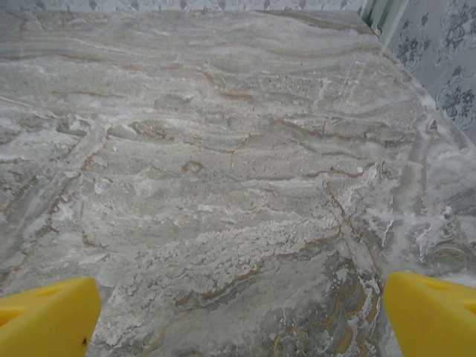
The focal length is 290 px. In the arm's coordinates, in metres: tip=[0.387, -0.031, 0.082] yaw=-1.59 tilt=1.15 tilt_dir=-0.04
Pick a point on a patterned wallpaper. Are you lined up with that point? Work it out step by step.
Patterned wallpaper: pixel (433, 40)
Where the gripper would land if lowered straight down: (235, 336)
Offset right in the picture ≈ 0.243 m
Offset up in the picture ≈ 0.324 m
Picture right, in the arm's axes = (cos(yaw), sin(yaw)) = (cos(-1.59), sin(-1.59)) = (-0.019, -1.000)
Picture up, in the arm's axes = (-sin(yaw), cos(yaw)) = (1.000, -0.019)
Move = offset right * picture right + offset up * picture up = 0.243 * (-0.019, -1.000) + 0.324 * (1.000, -0.019) = (0.319, -0.249) m
New position = tip + move = (0.387, -0.031) + (0.319, -0.249) = (0.706, -0.280) m
Distance to move = sqrt(0.319^2 + (-0.249)^2) = 0.405 m
Lined up (within 0.02 m)? 0.405 >= 0.02, so no
